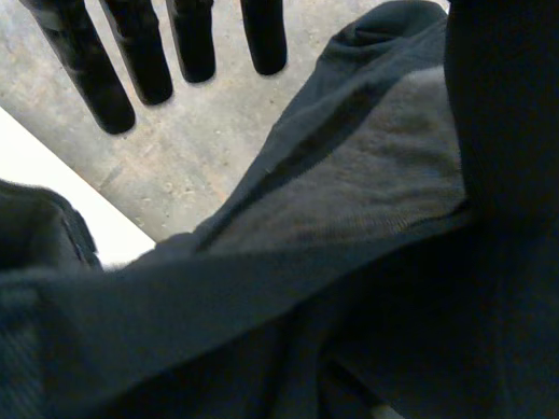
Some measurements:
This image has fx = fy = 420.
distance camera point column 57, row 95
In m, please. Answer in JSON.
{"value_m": 0.426}
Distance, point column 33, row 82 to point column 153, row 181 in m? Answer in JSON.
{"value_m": 0.157}
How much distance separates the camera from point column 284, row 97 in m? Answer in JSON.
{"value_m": 0.460}
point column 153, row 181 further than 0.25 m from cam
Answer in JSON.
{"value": true}
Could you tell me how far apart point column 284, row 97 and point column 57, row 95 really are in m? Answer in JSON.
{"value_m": 0.239}
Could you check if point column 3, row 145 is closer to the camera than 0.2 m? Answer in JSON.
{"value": false}
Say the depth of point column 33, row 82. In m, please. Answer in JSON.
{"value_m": 0.420}
